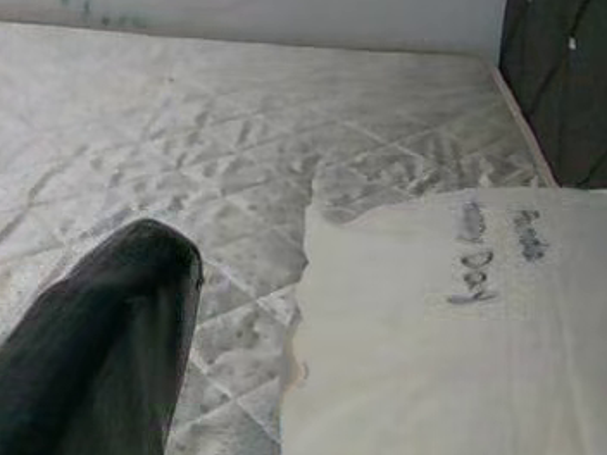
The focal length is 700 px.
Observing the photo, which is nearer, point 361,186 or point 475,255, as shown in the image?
point 475,255

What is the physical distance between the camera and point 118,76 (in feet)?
3.97

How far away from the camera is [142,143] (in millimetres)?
993

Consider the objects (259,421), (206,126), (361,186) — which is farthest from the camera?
(206,126)

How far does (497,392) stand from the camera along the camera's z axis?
37.1 cm

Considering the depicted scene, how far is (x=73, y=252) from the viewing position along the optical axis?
2.509ft

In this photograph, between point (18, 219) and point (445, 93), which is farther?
point (445, 93)

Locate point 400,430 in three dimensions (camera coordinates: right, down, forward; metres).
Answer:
(0.054, 0.111, 0.380)

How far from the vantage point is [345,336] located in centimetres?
47.8

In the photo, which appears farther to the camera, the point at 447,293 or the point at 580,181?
the point at 580,181

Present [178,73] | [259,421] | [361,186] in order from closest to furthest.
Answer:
[259,421], [361,186], [178,73]

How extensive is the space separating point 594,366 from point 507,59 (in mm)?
1006

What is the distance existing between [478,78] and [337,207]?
1.799 feet

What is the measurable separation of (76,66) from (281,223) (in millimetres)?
613

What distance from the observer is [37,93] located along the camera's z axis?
1129mm

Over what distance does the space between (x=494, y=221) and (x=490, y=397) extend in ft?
0.64

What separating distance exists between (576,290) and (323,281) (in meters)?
0.22

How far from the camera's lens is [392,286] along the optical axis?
0.49m

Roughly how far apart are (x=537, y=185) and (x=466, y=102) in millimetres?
287

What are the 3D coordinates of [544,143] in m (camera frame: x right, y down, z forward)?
(0.353, -0.123, 0.997)

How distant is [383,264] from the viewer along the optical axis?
1.735 feet

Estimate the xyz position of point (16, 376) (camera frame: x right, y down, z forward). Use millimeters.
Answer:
(-26, 14, 66)

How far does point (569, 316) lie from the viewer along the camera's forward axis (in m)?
0.41
